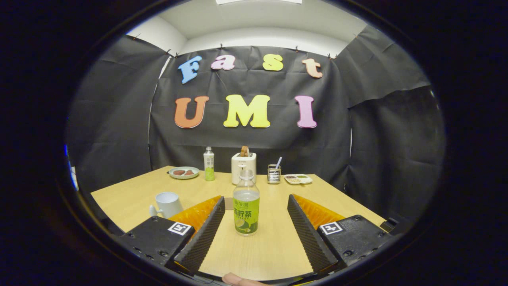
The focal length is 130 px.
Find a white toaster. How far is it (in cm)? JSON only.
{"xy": [247, 161], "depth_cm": 62.9}
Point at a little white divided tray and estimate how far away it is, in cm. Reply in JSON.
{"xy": [295, 179], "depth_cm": 68.8}
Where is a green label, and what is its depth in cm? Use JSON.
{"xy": [246, 209], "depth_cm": 23.8}
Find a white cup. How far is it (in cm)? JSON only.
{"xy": [166, 199], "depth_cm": 26.2}
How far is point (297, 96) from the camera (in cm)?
89.2
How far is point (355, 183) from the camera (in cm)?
74.8
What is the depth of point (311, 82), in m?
0.896
